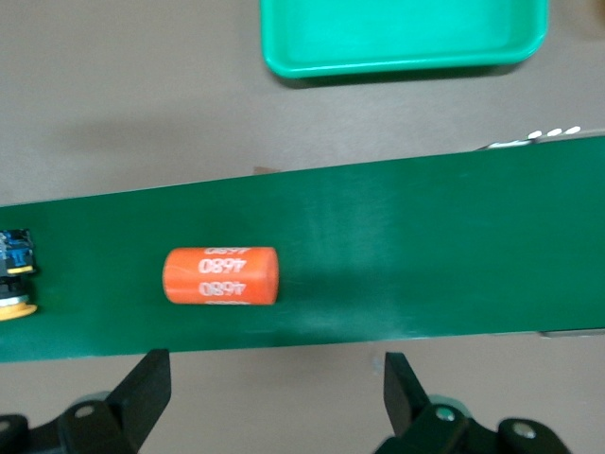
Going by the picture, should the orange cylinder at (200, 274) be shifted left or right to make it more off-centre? Left
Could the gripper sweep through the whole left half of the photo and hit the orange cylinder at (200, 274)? Yes
